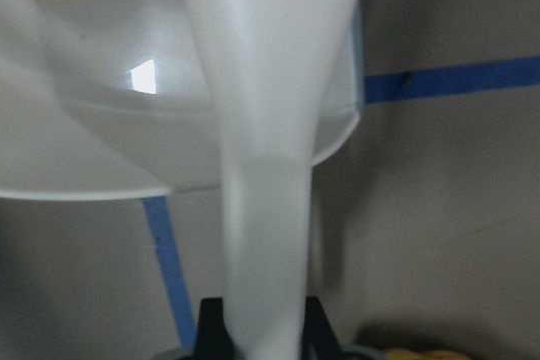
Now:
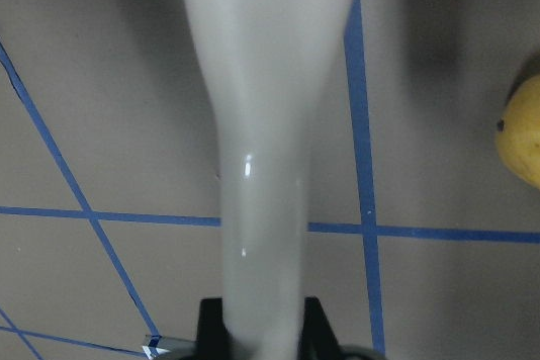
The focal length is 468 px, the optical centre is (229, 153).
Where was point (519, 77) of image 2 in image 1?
hidden
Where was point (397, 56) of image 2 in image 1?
hidden
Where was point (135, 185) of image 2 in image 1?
out of view
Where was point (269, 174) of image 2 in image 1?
moved
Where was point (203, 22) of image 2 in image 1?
moved
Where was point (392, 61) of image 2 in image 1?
hidden
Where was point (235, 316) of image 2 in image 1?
moved
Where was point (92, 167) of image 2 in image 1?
out of view
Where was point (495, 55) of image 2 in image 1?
hidden
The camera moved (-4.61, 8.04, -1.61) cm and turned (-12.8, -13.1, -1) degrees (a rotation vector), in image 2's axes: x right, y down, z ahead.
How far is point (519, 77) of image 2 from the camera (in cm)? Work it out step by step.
Same point in image 1: hidden, so can't triangulate
Estimated depth: about 23.0 cm
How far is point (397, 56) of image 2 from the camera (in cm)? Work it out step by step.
Same point in image 1: hidden, so can't triangulate
Estimated depth: about 24.2 cm
